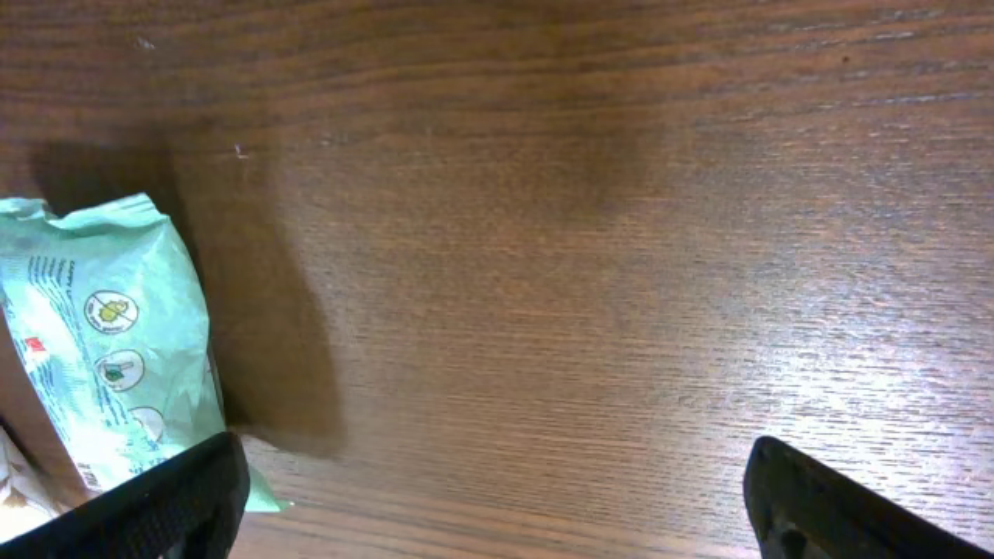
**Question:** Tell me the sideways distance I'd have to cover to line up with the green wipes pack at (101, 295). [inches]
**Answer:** Left by 4.6 inches.

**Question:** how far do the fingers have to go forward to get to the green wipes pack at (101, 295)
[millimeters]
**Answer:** ~61 millimeters.

